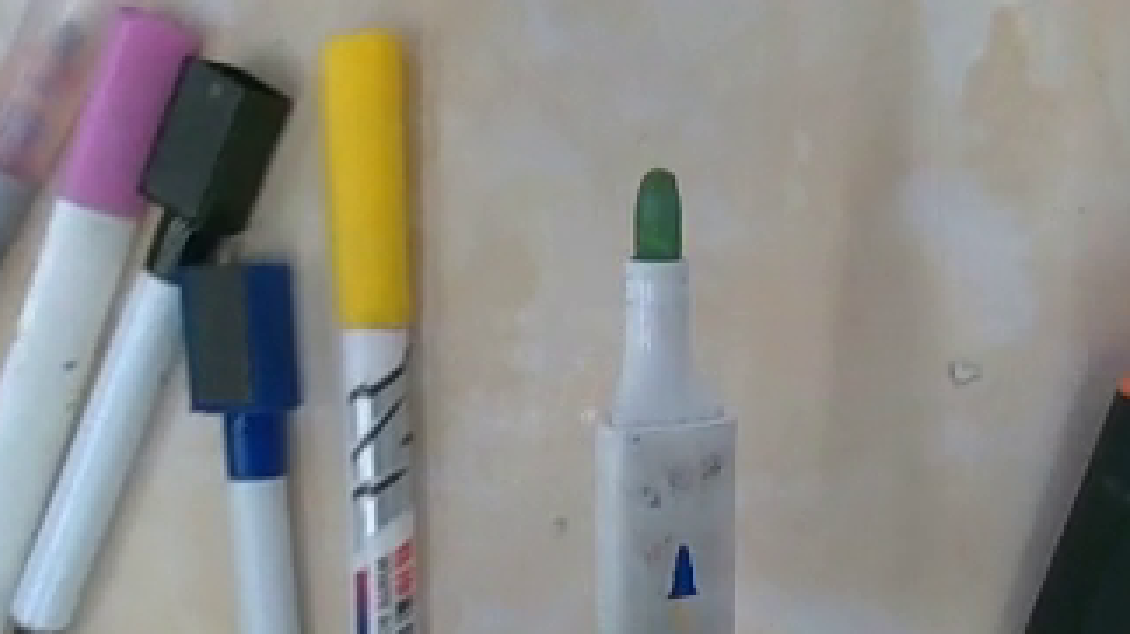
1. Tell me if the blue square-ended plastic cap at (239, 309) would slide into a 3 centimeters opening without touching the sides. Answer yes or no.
Yes
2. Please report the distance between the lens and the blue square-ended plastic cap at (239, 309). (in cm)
20.4 centimeters
